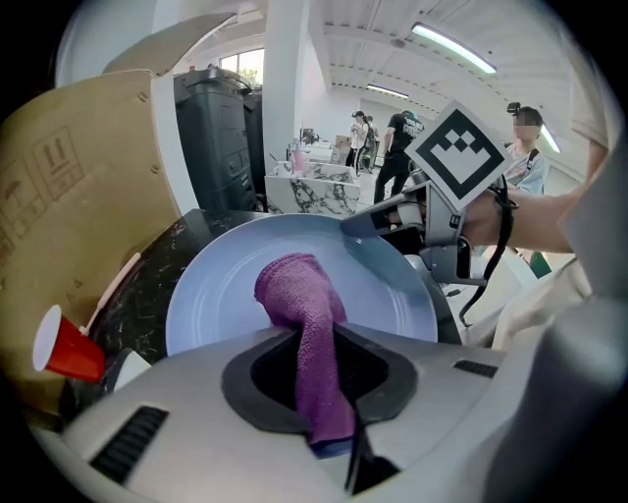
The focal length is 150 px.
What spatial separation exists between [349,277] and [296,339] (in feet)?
0.378

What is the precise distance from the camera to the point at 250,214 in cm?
28.2

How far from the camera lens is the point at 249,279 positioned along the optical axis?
168 millimetres

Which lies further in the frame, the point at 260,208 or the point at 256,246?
the point at 260,208

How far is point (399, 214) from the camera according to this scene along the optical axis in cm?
13.7

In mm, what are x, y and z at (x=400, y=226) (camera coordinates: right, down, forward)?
(90, -27, 141)

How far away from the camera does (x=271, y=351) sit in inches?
2.72

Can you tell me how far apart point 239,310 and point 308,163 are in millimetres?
1062

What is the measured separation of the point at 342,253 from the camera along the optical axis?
0.677 feet

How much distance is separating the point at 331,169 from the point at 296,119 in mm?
464

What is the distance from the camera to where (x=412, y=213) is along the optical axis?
0.128 metres

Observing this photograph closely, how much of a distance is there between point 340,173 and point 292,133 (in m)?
0.453

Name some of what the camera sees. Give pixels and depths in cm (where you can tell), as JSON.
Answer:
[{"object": "purple cloth", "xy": [300, 294], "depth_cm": 10.1}, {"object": "small red cup", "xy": [68, 349]}, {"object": "plate", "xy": [221, 290]}]

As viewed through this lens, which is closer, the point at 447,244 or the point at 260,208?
the point at 447,244

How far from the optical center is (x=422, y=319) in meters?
0.128

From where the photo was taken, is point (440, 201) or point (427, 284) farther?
point (427, 284)

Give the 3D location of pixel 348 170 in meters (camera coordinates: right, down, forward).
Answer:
(0.233, -0.559, 0.929)

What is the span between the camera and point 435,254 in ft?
0.422
